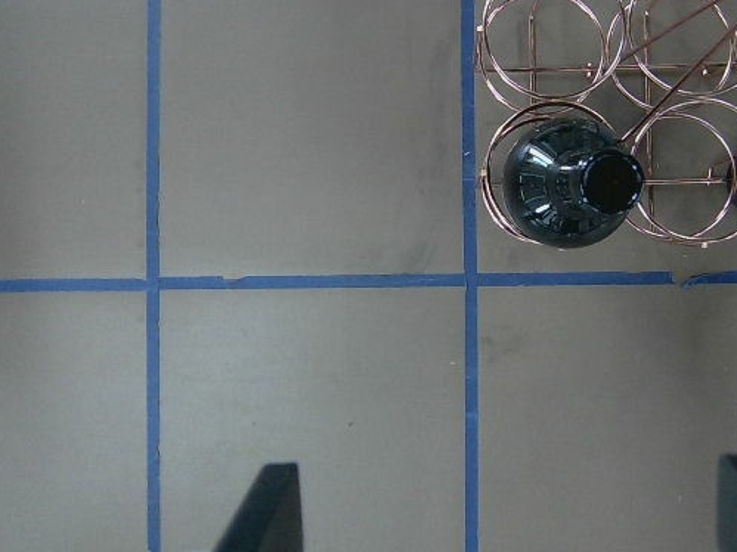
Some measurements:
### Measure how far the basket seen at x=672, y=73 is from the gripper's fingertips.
428mm

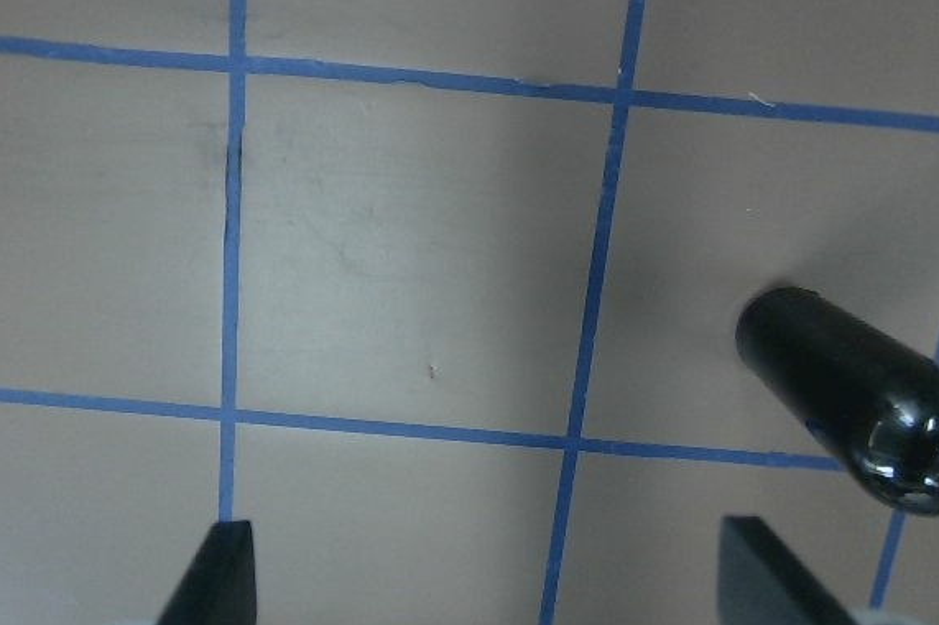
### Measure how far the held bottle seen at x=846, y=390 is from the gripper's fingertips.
296mm

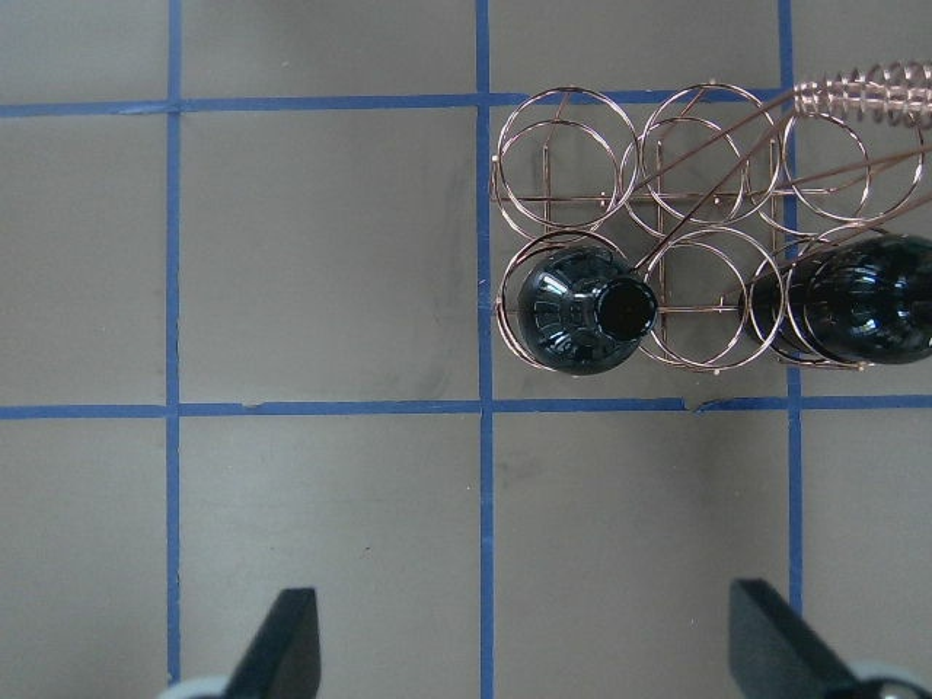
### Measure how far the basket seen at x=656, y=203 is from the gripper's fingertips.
420mm

